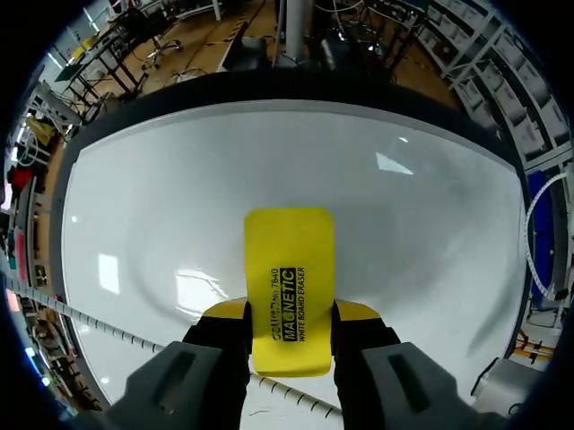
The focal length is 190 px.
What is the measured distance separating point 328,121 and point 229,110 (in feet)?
0.31

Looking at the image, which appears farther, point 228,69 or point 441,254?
point 228,69

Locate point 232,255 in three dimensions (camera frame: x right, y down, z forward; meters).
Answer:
(-0.044, 0.027, 0.136)

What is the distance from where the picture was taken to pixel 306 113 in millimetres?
154

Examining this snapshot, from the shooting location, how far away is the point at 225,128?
0.492 ft

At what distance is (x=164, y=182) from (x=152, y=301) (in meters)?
0.11

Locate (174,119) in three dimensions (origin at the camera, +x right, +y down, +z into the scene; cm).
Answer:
(-12.4, -10.6, 15.2)

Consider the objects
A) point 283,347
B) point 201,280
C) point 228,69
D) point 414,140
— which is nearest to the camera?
point 283,347

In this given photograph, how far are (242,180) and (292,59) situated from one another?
0.93m

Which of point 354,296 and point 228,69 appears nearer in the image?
point 354,296

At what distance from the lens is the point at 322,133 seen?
15.1 cm

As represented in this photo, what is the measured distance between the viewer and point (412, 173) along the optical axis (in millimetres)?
149

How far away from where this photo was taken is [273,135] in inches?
5.89

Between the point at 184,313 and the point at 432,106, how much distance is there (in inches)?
14.52

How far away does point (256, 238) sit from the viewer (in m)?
0.09

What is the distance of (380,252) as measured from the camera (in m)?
0.14

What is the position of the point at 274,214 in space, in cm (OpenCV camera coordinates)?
(-0.8, -0.2, 9.5)

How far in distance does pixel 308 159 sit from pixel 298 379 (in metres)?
0.19

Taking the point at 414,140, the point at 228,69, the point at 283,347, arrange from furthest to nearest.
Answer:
the point at 228,69 → the point at 414,140 → the point at 283,347

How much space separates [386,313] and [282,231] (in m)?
0.12

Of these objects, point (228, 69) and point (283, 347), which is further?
point (228, 69)

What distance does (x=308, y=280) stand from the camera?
0.09 metres

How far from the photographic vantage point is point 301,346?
0.09m
